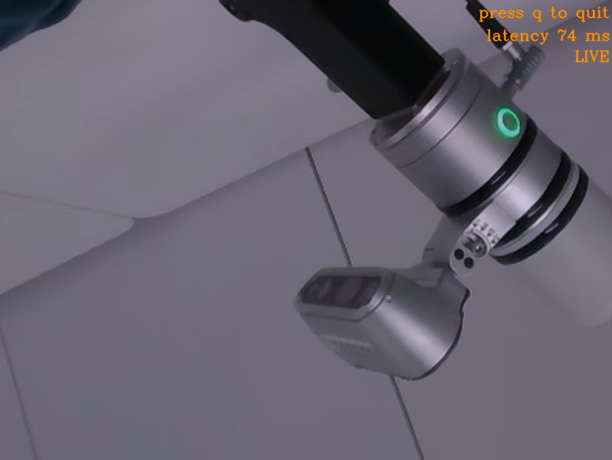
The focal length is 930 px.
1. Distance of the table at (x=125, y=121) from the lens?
about 712 mm
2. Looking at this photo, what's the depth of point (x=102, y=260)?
about 983 mm
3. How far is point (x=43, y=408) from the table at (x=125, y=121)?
about 399 mm
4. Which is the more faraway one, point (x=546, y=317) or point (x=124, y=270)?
point (x=124, y=270)
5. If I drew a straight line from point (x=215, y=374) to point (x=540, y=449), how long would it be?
about 320 mm
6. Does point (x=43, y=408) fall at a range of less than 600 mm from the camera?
no
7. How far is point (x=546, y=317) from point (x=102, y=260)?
about 458 mm
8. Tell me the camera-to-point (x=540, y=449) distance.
about 788 mm
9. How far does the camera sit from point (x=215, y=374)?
about 915 mm
